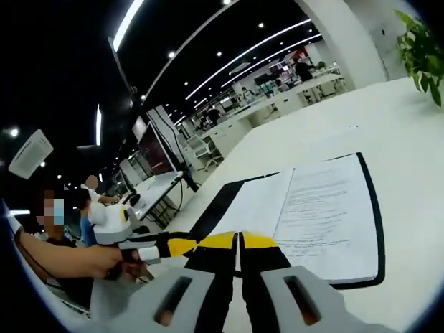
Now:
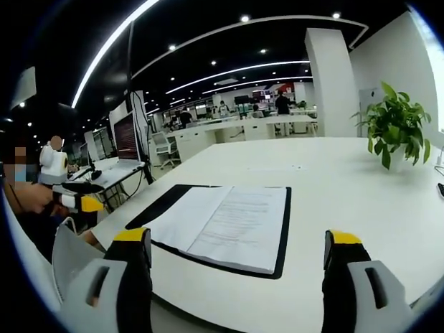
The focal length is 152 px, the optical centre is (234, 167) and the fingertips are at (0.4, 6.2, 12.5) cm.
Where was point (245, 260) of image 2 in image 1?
[340, 270]
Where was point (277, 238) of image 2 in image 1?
[371, 227]
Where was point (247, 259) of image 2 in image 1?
[343, 269]
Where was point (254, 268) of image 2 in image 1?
[353, 278]
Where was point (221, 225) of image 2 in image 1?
[295, 226]
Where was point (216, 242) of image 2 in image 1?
[296, 253]
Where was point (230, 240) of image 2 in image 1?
[314, 246]
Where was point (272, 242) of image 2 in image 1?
[367, 234]
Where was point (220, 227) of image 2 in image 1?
[295, 229]
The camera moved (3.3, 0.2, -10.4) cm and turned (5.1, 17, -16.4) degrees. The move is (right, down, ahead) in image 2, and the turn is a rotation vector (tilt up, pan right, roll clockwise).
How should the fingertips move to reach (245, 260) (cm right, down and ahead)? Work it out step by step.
Same point in image 1: (340, 270)
Lens distortion: too large to triangulate
Depth ≈ 24.5 cm
Right of the camera ≈ 2.1 cm
Down from the camera ≈ 17.4 cm
From the fingertips = (right, down, depth) − fingertips = (2.1, 17.4, 24.5) − (0.4, 6.2, 12.5) = (1.7, 11.2, 12.0) cm
If I closed now, would that point be between the fingertips? no
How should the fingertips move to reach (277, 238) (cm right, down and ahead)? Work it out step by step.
Same point in image 1: (371, 227)
Lens distortion: too large to triangulate
Depth ≈ 28.4 cm
Right of the camera ≈ 8.9 cm
Down from the camera ≈ 15.0 cm
From the fingertips = (right, down, depth) − fingertips = (8.9, 15.0, 28.4) − (0.4, 6.2, 12.5) = (8.5, 8.8, 15.9) cm
If I closed now, would that point be between the fingertips? no
